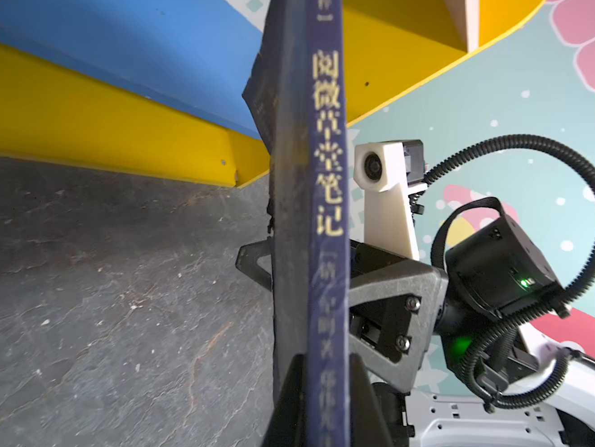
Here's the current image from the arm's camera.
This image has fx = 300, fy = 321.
Depth to the point at 525,282, please. Roughly 20.2 cm.
Depth to the point at 30,148, please. Roughly 29.7 cm.
Depth to the point at 482,282, please. Roughly 22.4 cm.
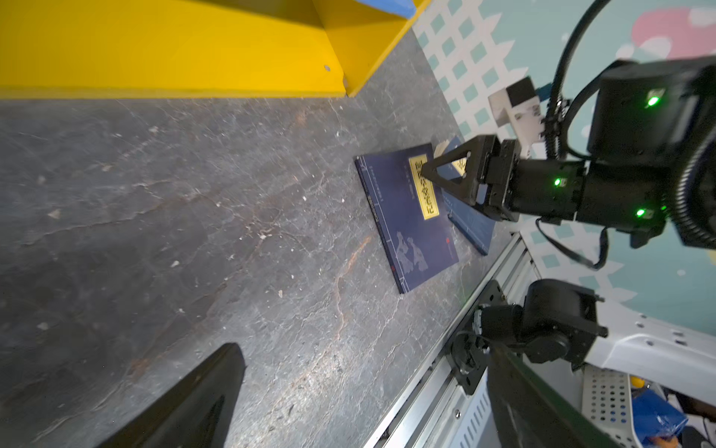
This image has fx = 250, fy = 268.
Depth to the point at 472,395, please. Roughly 35.0 cm.
Depth to the point at 228,420, please. Roughly 8.7 cm.
Depth to the point at 641,322, please. Roughly 28.9 cm.
